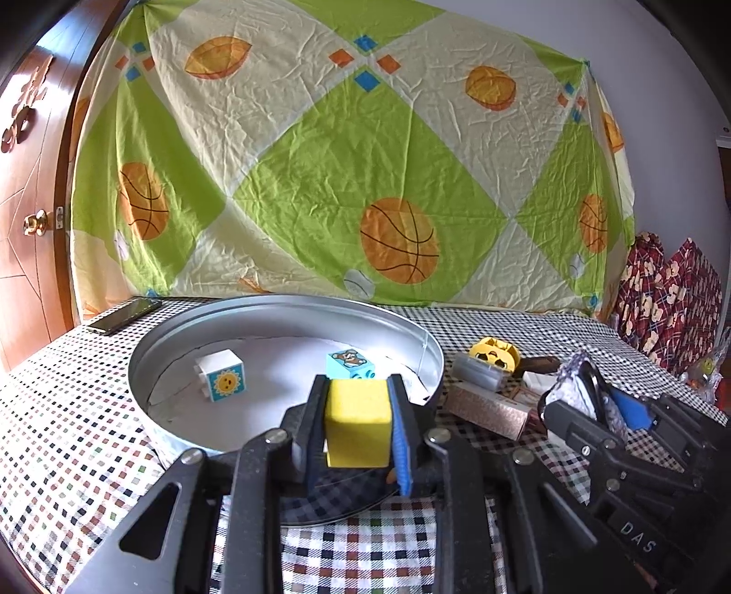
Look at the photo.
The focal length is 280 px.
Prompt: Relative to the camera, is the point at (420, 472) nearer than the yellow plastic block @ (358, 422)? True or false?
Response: true

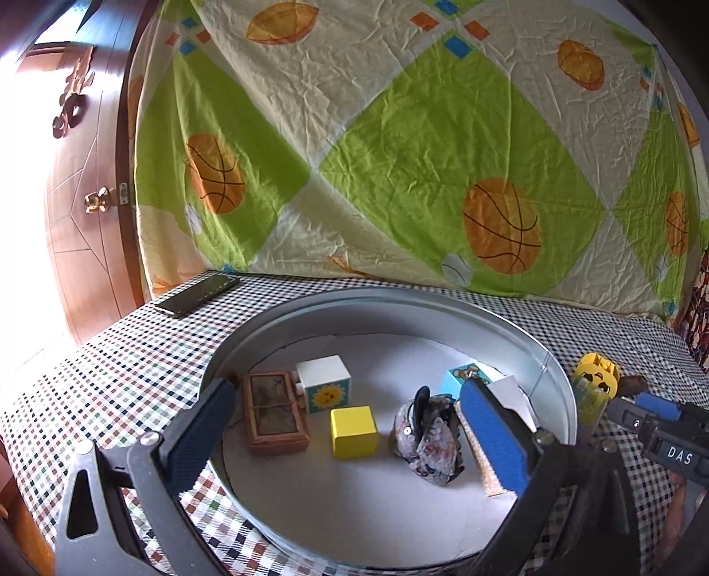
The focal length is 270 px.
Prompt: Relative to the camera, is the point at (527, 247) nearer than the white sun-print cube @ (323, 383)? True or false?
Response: false

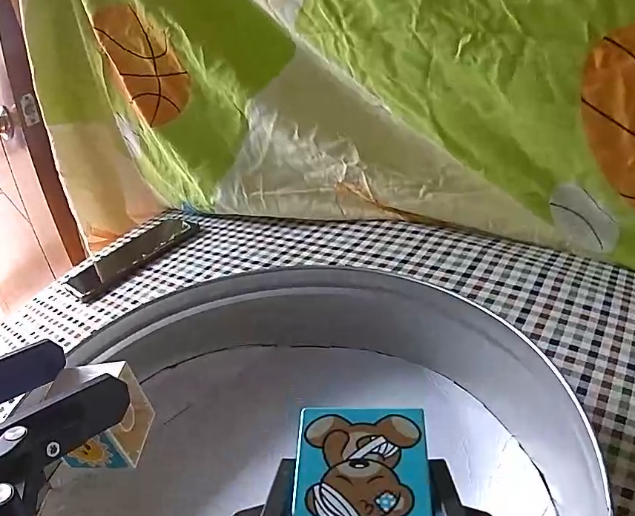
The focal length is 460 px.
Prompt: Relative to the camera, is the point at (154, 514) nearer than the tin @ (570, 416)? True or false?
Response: false

